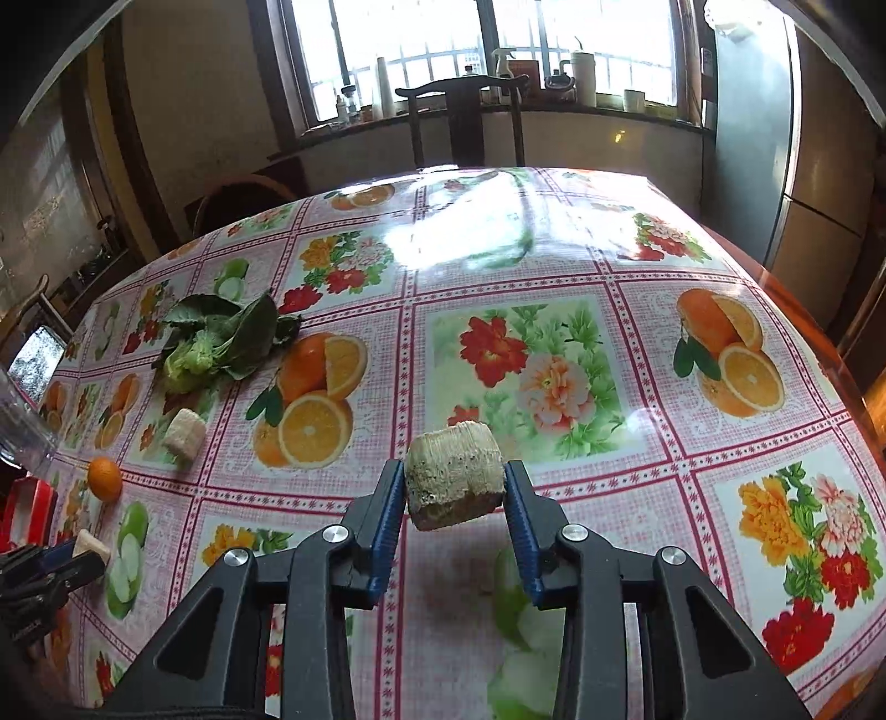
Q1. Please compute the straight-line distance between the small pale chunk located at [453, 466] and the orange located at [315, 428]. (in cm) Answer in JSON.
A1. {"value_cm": 9.5}

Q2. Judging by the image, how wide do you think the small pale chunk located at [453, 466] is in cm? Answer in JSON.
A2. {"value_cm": 3.2}

